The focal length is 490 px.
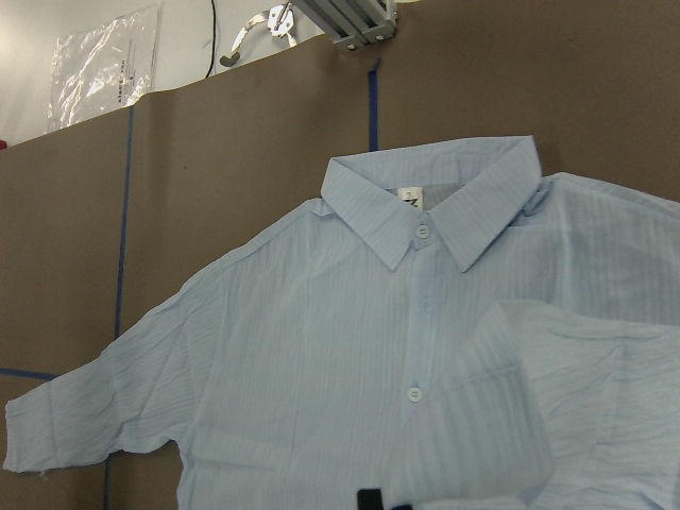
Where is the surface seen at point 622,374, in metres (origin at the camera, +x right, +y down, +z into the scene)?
(0.203, 0.088, 0.355)

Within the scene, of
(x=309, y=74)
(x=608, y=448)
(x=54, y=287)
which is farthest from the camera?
(x=54, y=287)

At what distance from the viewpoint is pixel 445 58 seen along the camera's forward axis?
1.528 feet

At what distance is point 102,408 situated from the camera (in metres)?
0.650

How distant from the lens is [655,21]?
37.8 centimetres

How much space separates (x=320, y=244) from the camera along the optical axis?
0.510m

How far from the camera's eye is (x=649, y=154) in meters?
0.369

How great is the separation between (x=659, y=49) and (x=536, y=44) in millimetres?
94

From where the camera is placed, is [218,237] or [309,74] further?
[218,237]

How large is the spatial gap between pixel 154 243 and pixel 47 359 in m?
0.283

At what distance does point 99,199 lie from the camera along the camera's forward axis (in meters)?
0.727

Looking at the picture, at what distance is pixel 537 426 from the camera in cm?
26.5

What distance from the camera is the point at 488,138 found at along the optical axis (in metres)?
0.430

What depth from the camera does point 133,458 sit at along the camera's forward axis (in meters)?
0.616

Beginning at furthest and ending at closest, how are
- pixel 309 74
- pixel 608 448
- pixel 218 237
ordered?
pixel 218 237, pixel 309 74, pixel 608 448

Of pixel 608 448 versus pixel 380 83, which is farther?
pixel 380 83

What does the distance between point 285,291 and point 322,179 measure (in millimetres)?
126

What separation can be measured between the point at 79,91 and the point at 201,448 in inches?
29.31

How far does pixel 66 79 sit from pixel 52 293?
472 mm

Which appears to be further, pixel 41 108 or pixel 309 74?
pixel 41 108

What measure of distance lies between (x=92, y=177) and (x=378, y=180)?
489 mm

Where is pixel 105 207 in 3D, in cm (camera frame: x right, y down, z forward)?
(-34.3, -6.7, 71.5)

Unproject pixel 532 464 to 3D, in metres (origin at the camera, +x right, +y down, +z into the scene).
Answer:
(0.102, 0.112, 0.261)
